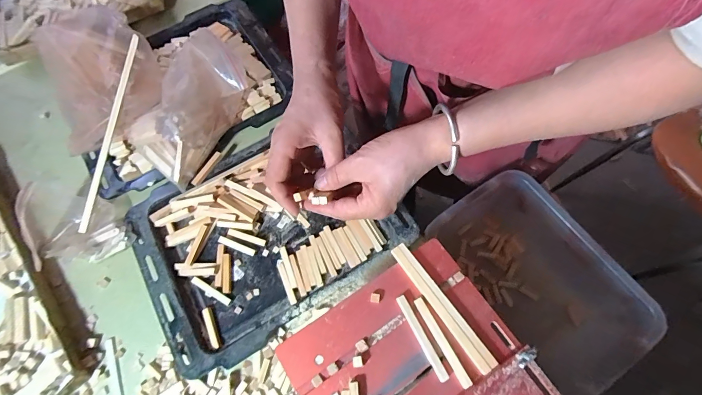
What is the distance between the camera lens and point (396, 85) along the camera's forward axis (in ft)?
1.35

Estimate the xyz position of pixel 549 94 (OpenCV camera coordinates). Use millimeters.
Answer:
(163, -84, 278)

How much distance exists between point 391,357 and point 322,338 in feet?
0.22

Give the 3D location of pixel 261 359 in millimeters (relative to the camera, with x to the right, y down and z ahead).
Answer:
(-113, 206, 431)

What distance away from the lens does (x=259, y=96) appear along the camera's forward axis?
0.56 m

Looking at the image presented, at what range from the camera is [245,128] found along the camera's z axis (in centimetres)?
54.2

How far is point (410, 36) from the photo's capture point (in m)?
0.25

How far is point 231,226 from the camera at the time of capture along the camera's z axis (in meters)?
0.49

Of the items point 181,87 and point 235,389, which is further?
point 181,87

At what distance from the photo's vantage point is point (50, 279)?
18.18 inches

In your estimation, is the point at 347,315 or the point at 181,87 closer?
the point at 347,315

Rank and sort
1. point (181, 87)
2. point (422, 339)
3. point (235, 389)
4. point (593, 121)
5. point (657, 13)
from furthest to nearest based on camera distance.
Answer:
1. point (181, 87)
2. point (235, 389)
3. point (422, 339)
4. point (593, 121)
5. point (657, 13)

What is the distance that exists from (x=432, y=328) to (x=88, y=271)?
1.534 ft

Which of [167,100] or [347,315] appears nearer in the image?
[347,315]

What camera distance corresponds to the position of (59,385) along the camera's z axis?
42.5 cm

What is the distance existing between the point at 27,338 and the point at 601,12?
67.5cm

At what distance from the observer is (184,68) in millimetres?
460

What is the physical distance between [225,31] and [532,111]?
1.793 ft

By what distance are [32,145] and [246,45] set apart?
1.293 ft

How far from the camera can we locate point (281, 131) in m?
0.35

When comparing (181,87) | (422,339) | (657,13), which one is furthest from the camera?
(181,87)

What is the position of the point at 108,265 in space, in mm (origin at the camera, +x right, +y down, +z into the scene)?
(-346, 97, 484)

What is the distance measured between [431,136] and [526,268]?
1.241 ft
